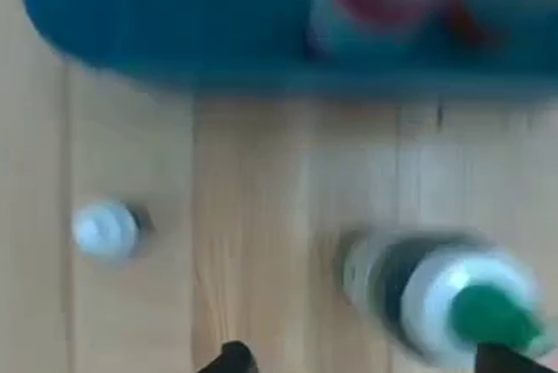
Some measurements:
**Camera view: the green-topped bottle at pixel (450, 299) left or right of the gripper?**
right

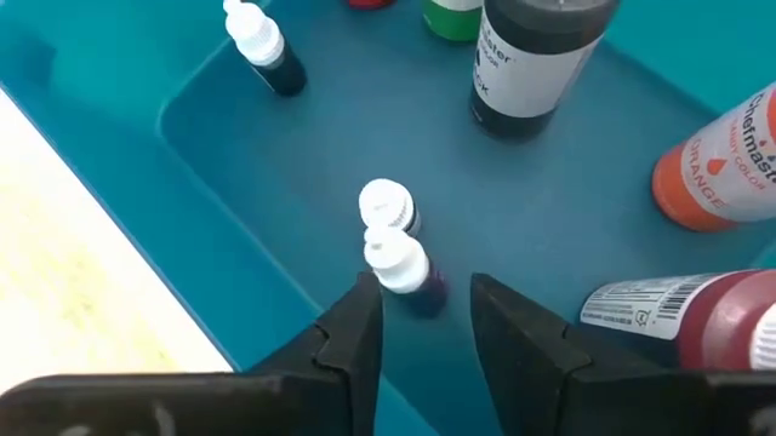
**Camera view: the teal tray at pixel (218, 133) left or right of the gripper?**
left

